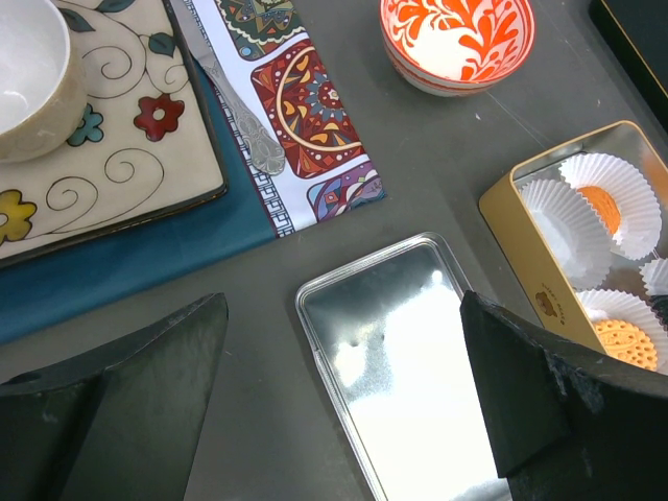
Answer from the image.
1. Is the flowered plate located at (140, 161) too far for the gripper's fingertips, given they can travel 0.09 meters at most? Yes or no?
yes
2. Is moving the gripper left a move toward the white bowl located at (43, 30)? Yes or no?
yes
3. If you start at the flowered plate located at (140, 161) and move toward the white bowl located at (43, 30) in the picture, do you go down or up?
up
